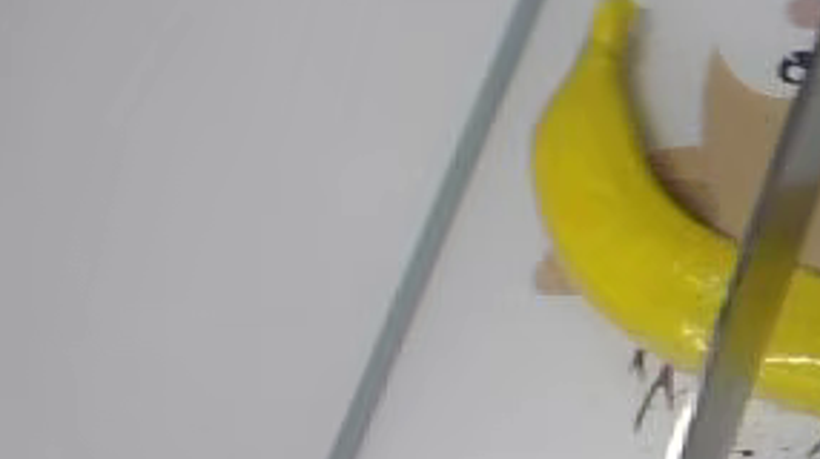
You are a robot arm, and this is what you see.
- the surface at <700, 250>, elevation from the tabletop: 34 mm.
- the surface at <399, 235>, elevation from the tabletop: 0 mm.
